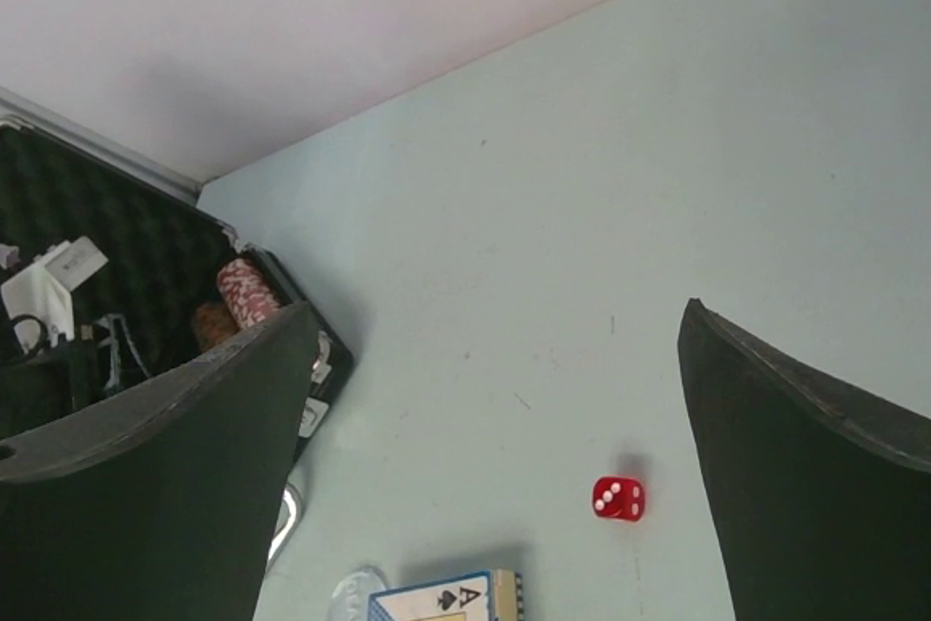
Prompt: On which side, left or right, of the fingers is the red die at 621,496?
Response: For the red die at 621,496, it's right.

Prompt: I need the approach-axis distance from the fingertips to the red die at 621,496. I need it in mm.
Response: About 24 millimetres.

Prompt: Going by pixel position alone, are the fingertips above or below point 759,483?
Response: The fingertips appear above point 759,483 in the frame.

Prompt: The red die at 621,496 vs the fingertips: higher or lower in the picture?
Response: In the picture, the red die at 621,496 appears lower than the fingertips.

